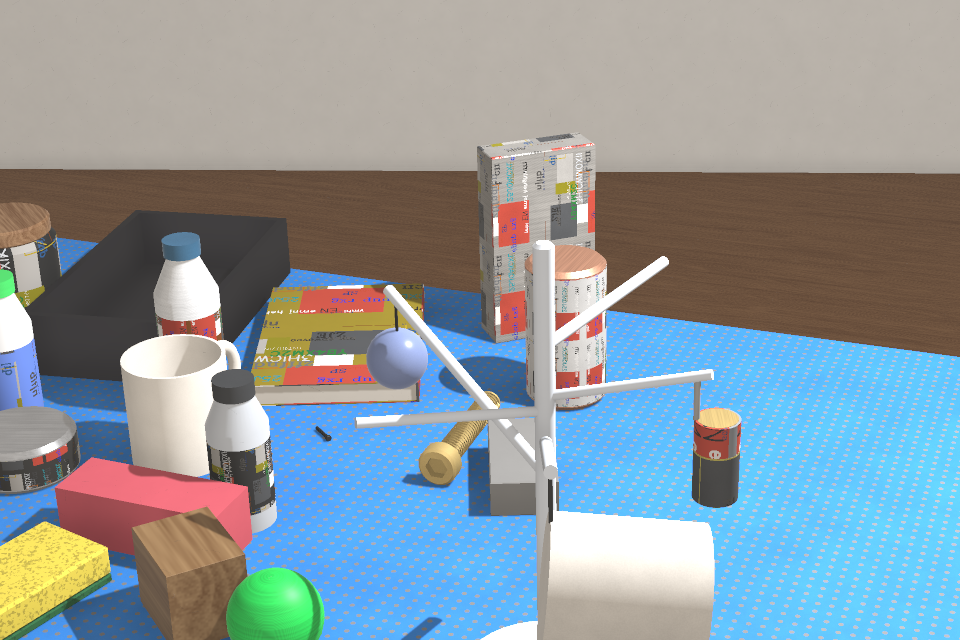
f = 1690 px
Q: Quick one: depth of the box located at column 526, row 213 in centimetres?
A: Approx. 146 centimeters
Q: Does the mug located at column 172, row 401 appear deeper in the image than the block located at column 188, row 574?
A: Yep
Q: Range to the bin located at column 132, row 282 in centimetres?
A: Approx. 164 centimeters
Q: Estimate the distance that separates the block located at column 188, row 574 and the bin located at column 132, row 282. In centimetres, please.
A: Approx. 62 centimeters
